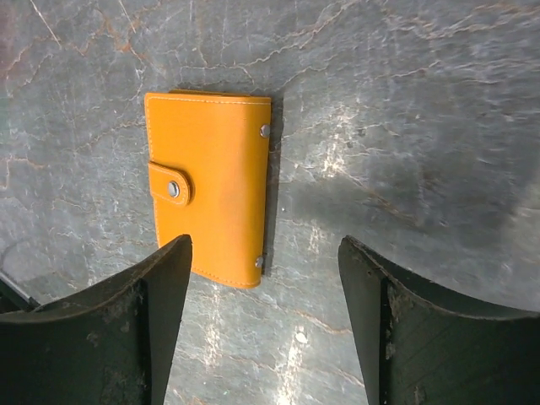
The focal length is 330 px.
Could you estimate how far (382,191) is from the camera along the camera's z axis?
0.150 m

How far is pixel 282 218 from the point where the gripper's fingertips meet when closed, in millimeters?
35

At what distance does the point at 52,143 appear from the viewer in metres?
0.293

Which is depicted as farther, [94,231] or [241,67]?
[94,231]

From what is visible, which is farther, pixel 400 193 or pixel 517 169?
pixel 400 193

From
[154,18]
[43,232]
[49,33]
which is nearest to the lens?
[154,18]

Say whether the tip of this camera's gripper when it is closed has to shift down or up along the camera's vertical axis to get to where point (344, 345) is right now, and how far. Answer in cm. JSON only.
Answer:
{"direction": "down", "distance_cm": 6.0}

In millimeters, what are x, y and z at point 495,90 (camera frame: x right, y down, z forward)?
(83, -41, 120)

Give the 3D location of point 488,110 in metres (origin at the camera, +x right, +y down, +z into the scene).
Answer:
(0.082, -0.035, 0.122)

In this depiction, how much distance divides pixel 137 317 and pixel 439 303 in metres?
0.075

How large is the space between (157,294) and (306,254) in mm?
95

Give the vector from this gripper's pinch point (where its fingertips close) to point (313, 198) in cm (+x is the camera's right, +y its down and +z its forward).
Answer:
(2.5, -2.0, 2.0)

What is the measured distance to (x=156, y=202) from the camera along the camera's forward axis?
0.207 metres

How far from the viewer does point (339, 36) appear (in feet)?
0.472

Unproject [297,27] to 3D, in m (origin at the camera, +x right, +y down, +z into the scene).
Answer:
(0.013, -0.082, 0.153)

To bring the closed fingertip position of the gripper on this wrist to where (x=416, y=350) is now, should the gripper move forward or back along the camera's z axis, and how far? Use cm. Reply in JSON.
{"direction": "back", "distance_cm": 7.7}

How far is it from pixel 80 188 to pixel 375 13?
264 mm

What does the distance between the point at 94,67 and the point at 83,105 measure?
0.034m

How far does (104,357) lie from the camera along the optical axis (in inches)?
2.74

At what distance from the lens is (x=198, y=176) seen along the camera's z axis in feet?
0.592

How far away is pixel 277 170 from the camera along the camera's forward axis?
6.95 inches

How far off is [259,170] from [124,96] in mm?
125

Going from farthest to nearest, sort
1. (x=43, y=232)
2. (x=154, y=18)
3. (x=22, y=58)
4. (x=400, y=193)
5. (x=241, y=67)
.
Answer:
(x=43, y=232) → (x=22, y=58) → (x=154, y=18) → (x=241, y=67) → (x=400, y=193)

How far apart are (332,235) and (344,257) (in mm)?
31

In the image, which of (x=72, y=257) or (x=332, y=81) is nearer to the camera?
(x=332, y=81)

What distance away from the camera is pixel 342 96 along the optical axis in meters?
0.149

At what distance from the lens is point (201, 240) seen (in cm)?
19.3
